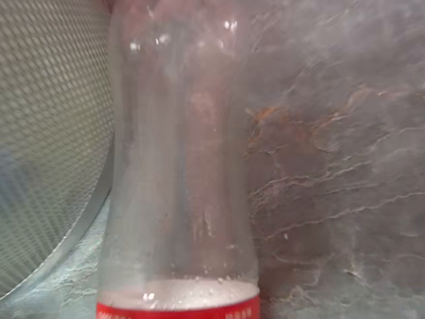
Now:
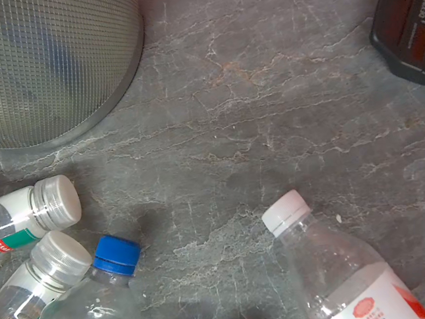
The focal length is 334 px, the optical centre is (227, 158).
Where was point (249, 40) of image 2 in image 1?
[302, 62]
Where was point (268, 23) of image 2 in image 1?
[336, 28]
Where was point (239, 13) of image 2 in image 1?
[280, 10]
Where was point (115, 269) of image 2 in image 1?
out of view
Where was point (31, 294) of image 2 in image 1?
out of view
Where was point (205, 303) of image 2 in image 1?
out of view
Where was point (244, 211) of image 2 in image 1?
out of view
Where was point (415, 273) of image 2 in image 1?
out of view
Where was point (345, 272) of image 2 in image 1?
out of view
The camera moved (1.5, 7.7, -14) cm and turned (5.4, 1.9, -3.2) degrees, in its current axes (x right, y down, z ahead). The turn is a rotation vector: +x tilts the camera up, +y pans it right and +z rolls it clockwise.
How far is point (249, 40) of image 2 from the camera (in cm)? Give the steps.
Match in image 1: (302, 62)
Lens distortion: small, but non-square pixels can throw off triangulation
Depth by eye ≈ 31.9 cm
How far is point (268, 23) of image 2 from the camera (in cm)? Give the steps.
Match in image 1: (336, 28)
Lens distortion: small, but non-square pixels can throw off triangulation
Depth by eye ≈ 32.2 cm
